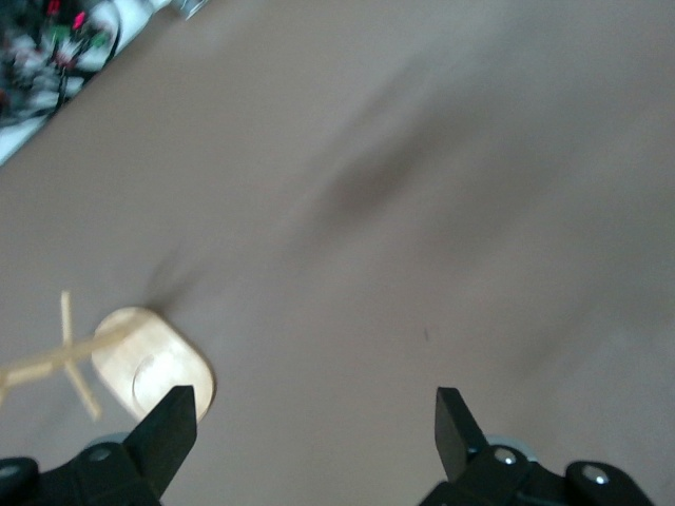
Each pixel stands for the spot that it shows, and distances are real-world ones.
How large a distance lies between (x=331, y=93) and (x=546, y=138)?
0.37m

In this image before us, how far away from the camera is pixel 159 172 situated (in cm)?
66.3

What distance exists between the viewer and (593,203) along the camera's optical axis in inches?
26.83

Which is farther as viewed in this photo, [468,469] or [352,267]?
[352,267]

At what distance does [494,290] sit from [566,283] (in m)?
0.12

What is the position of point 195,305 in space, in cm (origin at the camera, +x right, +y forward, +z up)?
(-23.6, 66.4, -7.7)

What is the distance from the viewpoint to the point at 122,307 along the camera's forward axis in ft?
2.17

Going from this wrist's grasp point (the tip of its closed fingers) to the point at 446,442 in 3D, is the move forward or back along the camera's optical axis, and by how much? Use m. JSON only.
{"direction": "back", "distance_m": 0.028}

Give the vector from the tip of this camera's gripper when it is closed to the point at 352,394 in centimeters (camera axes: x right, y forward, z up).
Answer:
(3.0, 50.5, -16.3)

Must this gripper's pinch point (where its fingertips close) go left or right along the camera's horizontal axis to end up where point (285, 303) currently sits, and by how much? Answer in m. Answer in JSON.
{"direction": "left", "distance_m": 0.080}

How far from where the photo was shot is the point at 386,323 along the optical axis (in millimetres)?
672

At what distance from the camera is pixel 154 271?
66.2 cm

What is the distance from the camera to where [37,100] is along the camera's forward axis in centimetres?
64.7

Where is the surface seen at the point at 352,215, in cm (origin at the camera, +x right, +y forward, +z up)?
(2.0, 67.2, 6.9)

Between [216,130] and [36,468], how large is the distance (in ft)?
2.08

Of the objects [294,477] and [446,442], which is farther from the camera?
[294,477]

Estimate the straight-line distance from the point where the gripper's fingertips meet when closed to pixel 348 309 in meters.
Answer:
0.51

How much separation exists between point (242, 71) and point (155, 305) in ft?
1.34

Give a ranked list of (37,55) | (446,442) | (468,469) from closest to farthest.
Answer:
(468,469)
(446,442)
(37,55)

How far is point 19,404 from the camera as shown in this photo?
2.147 ft

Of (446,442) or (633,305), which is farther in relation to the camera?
(633,305)

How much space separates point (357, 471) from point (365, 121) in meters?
0.58

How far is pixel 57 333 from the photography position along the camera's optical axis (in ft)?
2.16

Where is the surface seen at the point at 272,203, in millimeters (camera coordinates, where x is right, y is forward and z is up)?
(-111, 668, 88)

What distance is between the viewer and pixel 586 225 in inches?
26.82

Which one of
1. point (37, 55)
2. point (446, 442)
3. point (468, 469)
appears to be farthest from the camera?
point (37, 55)

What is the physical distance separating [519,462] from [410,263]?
57.8 centimetres
